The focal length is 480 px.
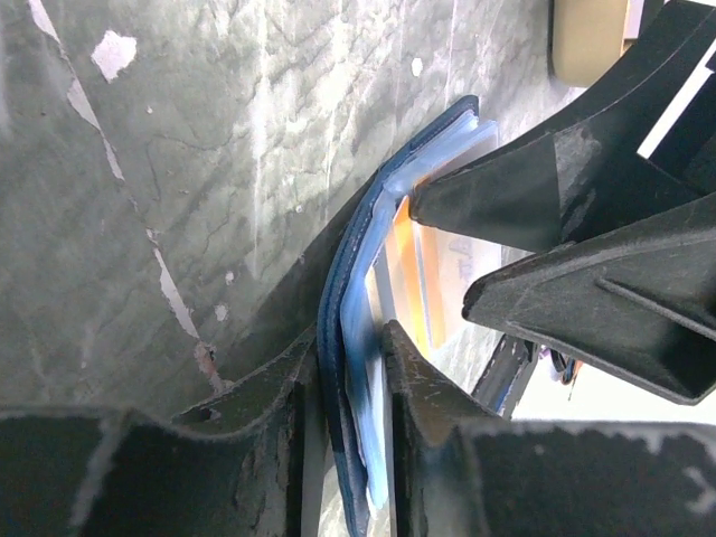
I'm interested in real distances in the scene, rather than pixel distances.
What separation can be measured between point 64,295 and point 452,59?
0.166m

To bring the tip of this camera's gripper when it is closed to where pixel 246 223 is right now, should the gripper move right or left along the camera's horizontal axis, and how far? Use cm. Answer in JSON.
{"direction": "left", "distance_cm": 2.8}

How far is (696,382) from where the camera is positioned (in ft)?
0.459

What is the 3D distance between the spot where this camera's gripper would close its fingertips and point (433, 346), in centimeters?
8.6

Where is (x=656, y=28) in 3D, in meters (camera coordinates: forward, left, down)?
(0.167, -0.107, -0.086)

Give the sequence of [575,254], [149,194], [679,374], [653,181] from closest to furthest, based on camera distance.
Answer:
[149,194]
[575,254]
[679,374]
[653,181]

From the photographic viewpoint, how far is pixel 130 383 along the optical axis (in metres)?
0.104

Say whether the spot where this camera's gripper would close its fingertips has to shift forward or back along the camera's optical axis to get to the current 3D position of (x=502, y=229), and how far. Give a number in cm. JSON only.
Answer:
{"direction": "forward", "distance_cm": 3.4}

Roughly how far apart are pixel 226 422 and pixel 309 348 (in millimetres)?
46

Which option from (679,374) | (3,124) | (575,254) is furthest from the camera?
(679,374)

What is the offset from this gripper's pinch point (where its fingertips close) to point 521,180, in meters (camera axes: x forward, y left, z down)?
(0.023, -0.059, -0.050)

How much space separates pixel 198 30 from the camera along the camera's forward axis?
99 millimetres

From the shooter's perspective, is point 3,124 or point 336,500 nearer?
point 3,124

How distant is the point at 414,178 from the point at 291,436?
0.381ft

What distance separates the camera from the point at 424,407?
8.2cm

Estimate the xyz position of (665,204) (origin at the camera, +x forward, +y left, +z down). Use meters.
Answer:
(0.169, -0.111, -0.023)

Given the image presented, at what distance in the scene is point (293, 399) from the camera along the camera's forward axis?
90 millimetres

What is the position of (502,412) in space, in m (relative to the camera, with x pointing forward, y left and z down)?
(0.396, -0.121, 0.120)

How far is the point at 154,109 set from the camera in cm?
9.5

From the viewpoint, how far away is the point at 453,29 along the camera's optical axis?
18.9 centimetres

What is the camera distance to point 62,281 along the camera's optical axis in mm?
88

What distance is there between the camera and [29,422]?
0.035 meters

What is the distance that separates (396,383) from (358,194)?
0.263 feet

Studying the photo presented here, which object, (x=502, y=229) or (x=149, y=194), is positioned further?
(x=502, y=229)

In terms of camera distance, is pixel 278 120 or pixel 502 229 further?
pixel 502 229

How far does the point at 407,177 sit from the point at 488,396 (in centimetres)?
24.6

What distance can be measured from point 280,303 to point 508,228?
3.75 inches
